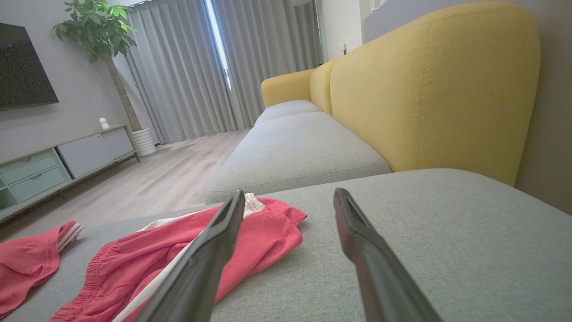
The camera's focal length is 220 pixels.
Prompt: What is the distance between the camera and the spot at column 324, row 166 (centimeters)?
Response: 62.0

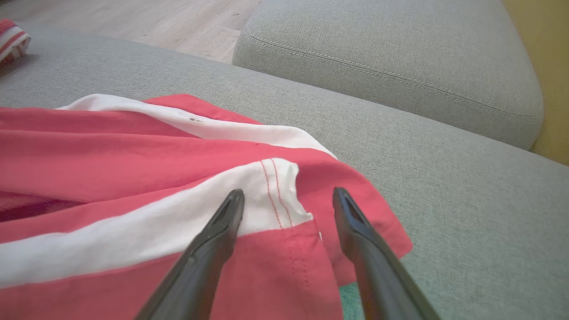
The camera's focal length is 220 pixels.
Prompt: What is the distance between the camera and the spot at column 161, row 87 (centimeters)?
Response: 22.8

